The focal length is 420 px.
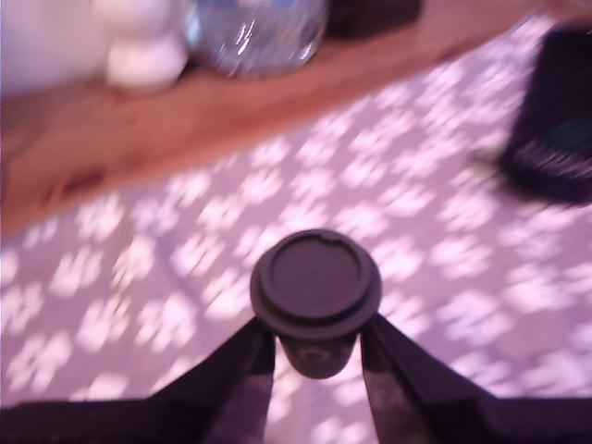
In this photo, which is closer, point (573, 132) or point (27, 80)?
point (573, 132)

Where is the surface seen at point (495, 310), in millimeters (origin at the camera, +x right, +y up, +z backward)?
(111, -49, -234)

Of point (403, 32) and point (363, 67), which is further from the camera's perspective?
point (403, 32)

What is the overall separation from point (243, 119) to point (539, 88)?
0.24 metres

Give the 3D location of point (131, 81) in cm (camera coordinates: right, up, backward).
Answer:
(-16.6, 14.2, -42.9)

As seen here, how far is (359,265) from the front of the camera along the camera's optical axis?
0.372 ft

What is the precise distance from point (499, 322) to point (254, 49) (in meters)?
0.36

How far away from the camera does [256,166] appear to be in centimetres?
33.8

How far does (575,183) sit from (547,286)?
8.4 cm

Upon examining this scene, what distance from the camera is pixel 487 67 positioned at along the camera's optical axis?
0.44 meters

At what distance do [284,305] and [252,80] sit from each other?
0.40 m

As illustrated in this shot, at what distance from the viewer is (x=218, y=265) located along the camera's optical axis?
10.46 inches

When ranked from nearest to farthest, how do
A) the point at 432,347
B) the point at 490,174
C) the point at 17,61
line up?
the point at 432,347 → the point at 490,174 → the point at 17,61

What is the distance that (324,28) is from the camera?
486 millimetres

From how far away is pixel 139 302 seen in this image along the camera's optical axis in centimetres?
24.3

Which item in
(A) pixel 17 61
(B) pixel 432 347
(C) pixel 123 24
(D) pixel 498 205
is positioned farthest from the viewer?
(A) pixel 17 61

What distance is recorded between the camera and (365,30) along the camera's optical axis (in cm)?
52.4

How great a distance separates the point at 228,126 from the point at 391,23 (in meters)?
0.29

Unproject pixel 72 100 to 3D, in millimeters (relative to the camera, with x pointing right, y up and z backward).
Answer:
(-229, 125, -436)

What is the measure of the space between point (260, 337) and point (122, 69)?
39.8 centimetres

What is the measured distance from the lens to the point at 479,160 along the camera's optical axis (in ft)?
1.09

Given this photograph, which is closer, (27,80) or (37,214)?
(37,214)

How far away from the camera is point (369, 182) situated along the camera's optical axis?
0.32 m
